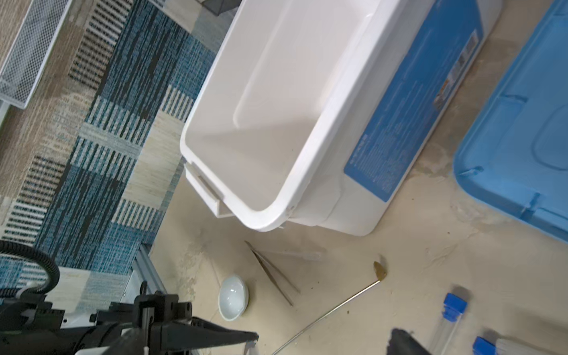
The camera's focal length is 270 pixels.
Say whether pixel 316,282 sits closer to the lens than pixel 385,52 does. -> nope
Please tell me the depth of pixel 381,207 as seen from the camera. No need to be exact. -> 302 millimetres
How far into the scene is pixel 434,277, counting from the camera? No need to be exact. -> 266 millimetres
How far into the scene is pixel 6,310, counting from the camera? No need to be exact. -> 241 millimetres
